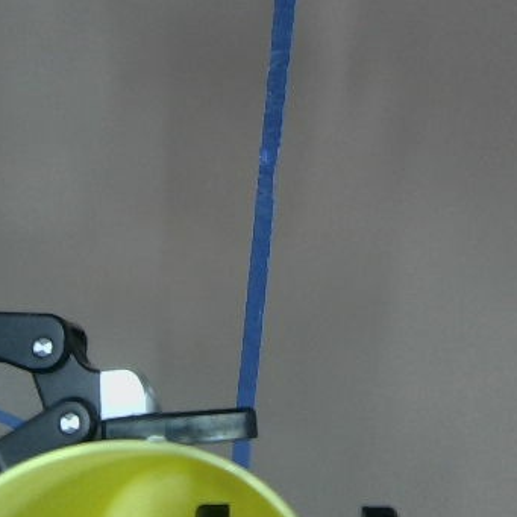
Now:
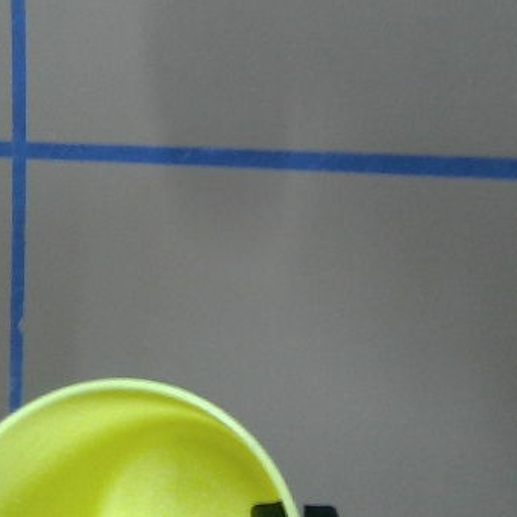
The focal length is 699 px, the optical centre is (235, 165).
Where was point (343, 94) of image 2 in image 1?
out of view
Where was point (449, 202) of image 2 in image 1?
out of view
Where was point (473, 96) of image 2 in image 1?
out of view
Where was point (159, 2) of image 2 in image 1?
out of view
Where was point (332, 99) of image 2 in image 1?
out of view
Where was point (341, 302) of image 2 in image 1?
out of view
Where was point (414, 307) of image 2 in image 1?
out of view
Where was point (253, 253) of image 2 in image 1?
out of view
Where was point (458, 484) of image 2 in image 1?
out of view
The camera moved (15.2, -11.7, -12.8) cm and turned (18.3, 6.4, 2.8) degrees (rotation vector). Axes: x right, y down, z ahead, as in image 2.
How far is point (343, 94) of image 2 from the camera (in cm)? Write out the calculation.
In image 1: out of view, so can't triangulate
Estimated depth ≈ 36.3 cm
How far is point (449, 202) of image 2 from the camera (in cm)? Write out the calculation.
In image 1: out of view, so can't triangulate
Estimated depth ≈ 34.5 cm
